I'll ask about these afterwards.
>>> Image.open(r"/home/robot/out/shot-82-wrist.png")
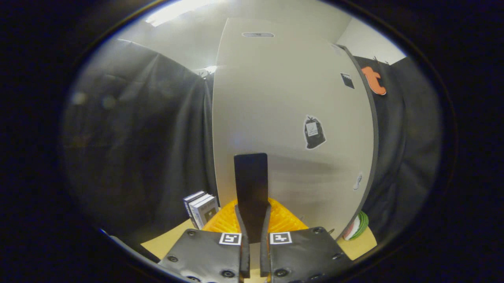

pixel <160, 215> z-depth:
52.8 cm
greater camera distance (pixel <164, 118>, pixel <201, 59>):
pixel <201, 59>
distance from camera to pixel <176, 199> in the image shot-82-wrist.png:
67.1 cm
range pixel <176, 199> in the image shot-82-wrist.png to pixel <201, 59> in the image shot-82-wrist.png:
194.0 cm
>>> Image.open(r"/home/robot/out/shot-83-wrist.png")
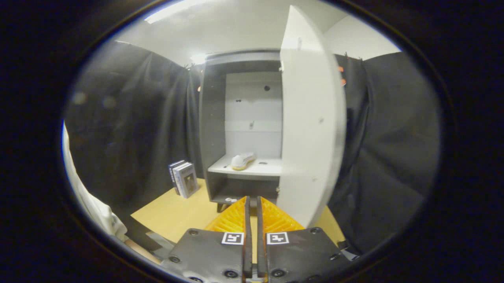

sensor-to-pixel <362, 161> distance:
78.3 cm
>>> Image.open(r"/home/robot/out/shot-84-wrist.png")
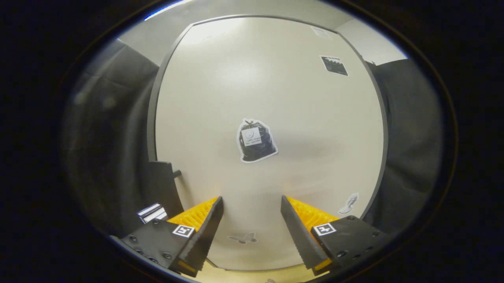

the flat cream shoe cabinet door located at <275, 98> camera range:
15.2 cm
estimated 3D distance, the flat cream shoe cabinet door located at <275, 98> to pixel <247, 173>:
11.3 cm
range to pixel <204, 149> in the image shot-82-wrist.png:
88.1 cm
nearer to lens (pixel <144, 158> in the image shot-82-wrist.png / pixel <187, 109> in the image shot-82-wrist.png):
pixel <144, 158> in the image shot-82-wrist.png
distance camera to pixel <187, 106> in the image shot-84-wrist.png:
15.0 cm
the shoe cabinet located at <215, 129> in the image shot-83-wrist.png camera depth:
63.3 cm
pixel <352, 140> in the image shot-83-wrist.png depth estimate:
80.6 cm
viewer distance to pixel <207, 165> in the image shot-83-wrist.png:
56.0 cm
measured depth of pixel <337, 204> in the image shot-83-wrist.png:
98.5 cm
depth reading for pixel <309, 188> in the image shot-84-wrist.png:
15.4 cm
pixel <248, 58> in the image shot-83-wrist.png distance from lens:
42.7 cm
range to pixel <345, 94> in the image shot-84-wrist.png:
15.5 cm
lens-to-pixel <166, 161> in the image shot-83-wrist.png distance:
83.4 cm
